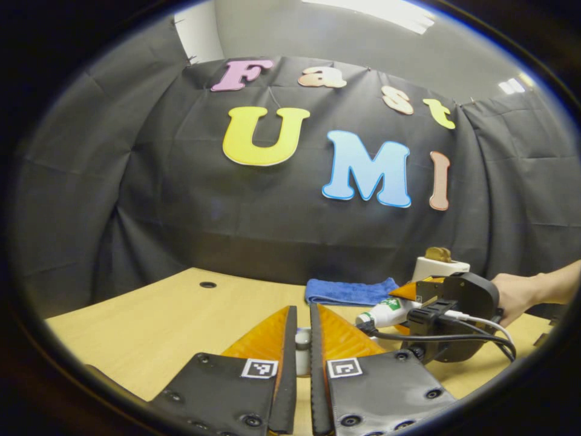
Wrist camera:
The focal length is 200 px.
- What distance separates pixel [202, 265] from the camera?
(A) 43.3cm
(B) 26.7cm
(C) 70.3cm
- C
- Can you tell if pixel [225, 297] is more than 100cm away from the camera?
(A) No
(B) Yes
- A
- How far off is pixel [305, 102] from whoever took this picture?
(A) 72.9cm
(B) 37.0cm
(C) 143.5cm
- A
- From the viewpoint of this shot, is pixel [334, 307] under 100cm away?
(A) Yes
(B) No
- A
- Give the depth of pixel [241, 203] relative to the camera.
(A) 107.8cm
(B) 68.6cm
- B
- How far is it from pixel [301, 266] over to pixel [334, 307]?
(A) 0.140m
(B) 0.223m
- B
